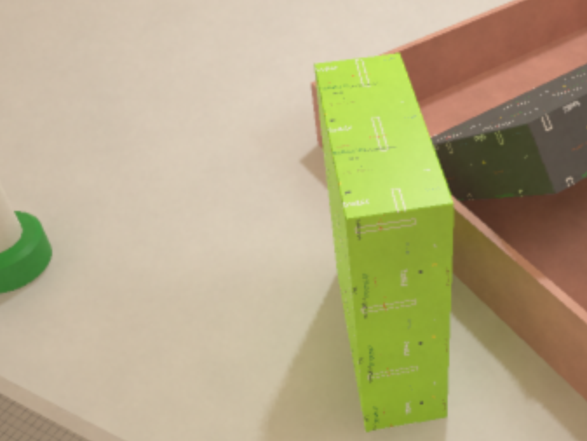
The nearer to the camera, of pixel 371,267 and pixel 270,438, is pixel 371,267.
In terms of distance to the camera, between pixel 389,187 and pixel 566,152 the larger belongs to pixel 566,152.
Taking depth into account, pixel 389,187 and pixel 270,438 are 22.9 cm apart.
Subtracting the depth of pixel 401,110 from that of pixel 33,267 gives 21.8 cm.
